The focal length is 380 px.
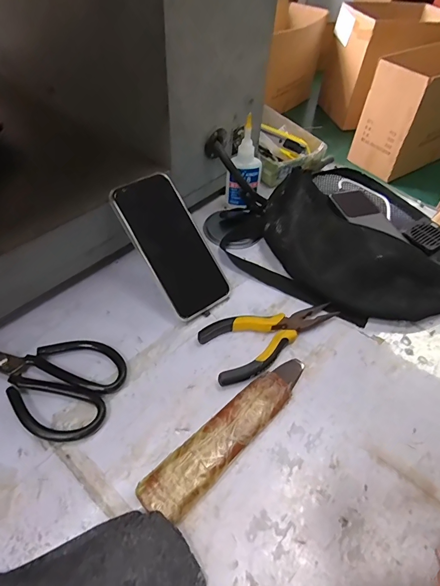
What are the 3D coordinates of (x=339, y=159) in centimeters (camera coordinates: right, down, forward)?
(73.7, -82.7, 233.6)

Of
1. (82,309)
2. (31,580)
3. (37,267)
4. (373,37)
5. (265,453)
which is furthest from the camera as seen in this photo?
(373,37)

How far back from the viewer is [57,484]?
30.8 cm

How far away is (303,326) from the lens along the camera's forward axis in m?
0.41

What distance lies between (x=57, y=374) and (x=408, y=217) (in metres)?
0.52

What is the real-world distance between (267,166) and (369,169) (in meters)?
1.80

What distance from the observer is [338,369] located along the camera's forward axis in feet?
1.29

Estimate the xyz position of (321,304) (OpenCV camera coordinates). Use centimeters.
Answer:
(12.0, 1.3, 44.4)

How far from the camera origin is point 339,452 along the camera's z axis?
338 mm

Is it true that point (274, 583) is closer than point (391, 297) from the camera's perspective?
Yes

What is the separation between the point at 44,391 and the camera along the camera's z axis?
358mm

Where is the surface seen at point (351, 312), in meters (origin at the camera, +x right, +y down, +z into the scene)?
(0.151, 0.022, 0.434)

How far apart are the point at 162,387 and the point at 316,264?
0.23 metres

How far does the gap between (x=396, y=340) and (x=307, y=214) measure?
17.3cm

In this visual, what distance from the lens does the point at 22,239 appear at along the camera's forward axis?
370mm

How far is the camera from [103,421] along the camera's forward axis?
34.6 centimetres

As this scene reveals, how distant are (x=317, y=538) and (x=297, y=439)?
0.249 ft

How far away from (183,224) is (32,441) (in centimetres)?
26.5

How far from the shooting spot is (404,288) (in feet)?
1.47

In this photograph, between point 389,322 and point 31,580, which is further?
point 389,322

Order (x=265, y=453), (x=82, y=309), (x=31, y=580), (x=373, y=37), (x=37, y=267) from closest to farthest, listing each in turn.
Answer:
(x=31, y=580) < (x=265, y=453) < (x=37, y=267) < (x=82, y=309) < (x=373, y=37)

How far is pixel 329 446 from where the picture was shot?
34.1 centimetres

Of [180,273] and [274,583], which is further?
[180,273]
